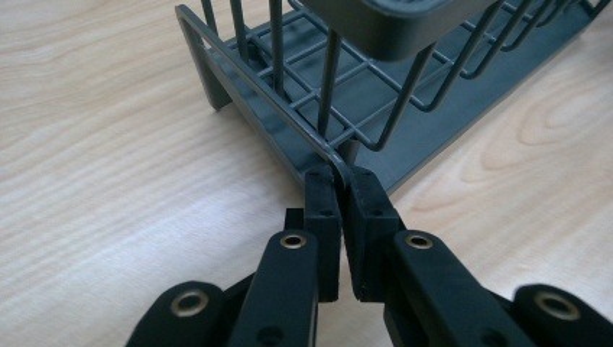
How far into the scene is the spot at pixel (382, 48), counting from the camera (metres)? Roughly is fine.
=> 0.05
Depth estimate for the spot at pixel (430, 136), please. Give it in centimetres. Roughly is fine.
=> 14
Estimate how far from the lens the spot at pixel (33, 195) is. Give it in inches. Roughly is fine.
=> 5
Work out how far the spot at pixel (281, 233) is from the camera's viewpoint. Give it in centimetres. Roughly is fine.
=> 7
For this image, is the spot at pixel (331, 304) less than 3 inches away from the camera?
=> nope
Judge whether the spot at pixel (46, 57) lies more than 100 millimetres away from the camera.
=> yep
